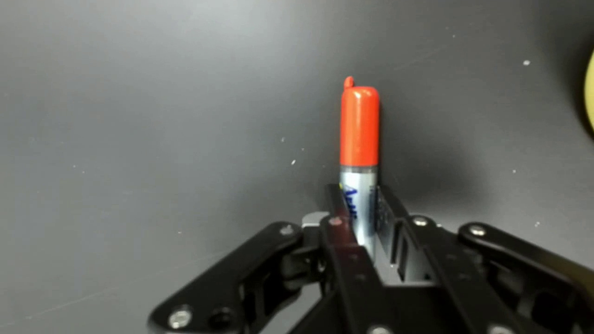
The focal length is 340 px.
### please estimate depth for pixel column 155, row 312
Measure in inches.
The camera is 3.3 in from pixel column 155, row 312.

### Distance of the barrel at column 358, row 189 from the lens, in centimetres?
16.6 cm from the camera.

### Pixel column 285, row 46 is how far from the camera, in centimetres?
I'd say 17.6 cm.

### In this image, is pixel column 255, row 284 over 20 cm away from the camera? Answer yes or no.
No

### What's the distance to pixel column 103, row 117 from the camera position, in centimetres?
19.0 cm from the camera.

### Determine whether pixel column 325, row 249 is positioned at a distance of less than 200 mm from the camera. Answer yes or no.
Yes

